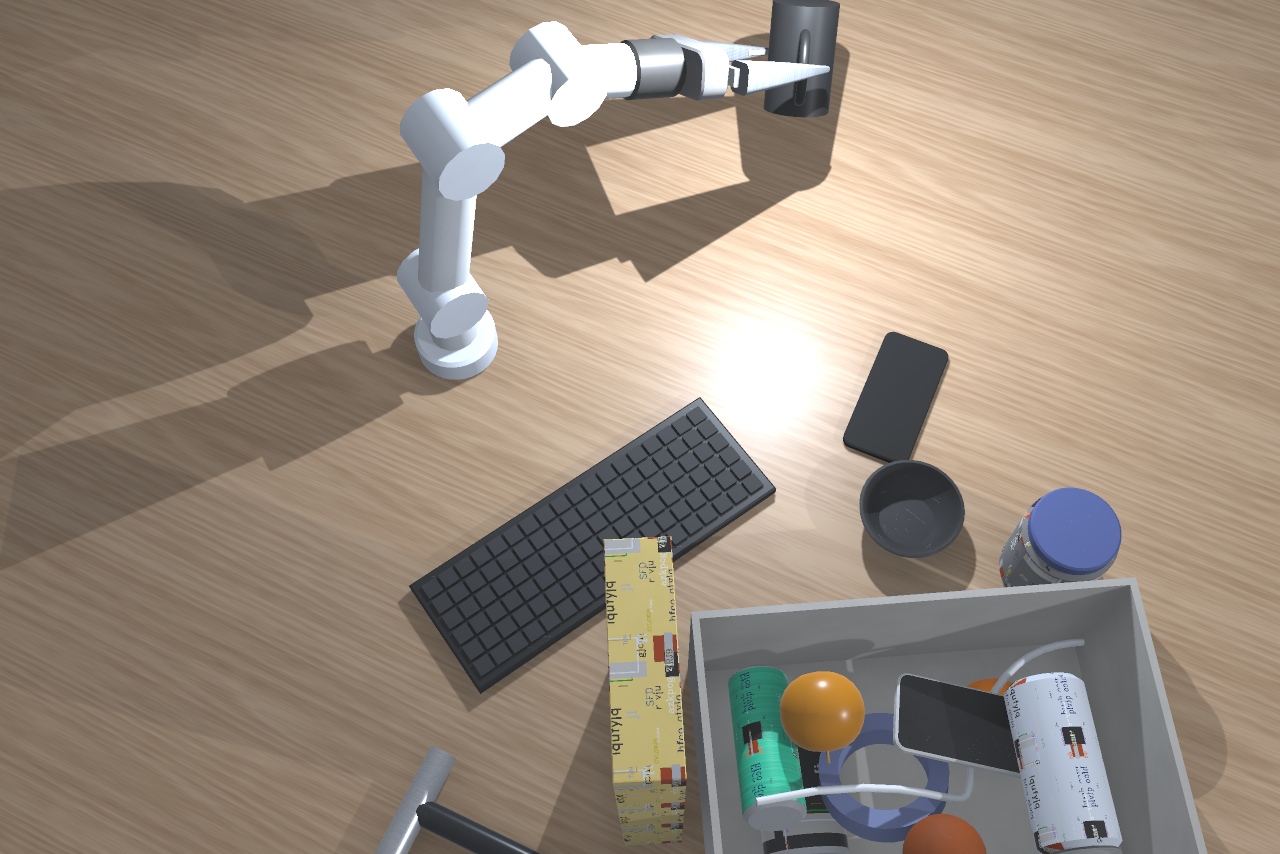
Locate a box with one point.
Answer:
(645, 690)

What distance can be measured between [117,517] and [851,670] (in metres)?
0.76

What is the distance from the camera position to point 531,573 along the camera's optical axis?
1.27m

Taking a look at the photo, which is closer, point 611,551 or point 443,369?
point 611,551

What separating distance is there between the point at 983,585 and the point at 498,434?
20.37 inches

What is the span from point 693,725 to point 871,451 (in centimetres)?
33.9

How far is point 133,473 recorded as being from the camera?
1341 millimetres

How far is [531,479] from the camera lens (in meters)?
1.33

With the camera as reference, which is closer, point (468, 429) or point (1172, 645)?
point (1172, 645)

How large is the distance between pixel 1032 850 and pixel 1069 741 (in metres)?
0.19

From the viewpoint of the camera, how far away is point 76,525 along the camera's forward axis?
131.6 cm

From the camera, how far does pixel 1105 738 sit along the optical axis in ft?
3.86

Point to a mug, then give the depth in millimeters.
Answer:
(803, 44), 1284 millimeters

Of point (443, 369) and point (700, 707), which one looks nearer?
point (700, 707)

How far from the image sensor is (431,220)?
118.1 centimetres

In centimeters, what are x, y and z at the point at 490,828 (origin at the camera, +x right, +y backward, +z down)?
(-13.7, -117.7, 36.8)

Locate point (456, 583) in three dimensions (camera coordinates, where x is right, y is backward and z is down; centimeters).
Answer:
(-18.1, -126.6, 15.4)

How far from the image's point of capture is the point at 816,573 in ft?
4.20

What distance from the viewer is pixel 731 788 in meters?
1.19
